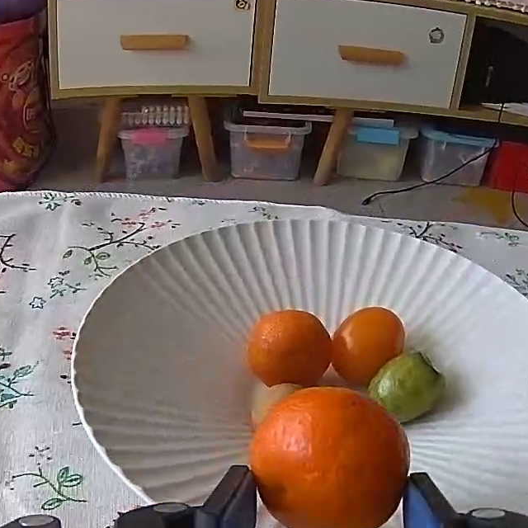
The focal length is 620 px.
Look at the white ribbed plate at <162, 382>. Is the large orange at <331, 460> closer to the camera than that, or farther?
closer
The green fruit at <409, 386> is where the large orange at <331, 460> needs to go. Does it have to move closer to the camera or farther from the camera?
farther
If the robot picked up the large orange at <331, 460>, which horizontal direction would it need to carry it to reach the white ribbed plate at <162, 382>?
left
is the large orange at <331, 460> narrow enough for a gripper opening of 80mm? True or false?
true
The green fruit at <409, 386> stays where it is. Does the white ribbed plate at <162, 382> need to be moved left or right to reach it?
right
